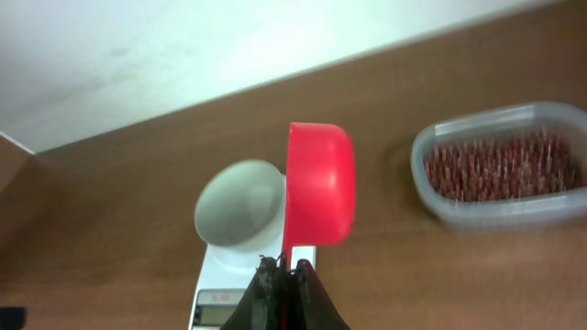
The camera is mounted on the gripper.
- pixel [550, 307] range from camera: 26.3 cm.
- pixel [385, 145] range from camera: 44.2 cm.
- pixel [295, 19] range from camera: 56.6 cm.
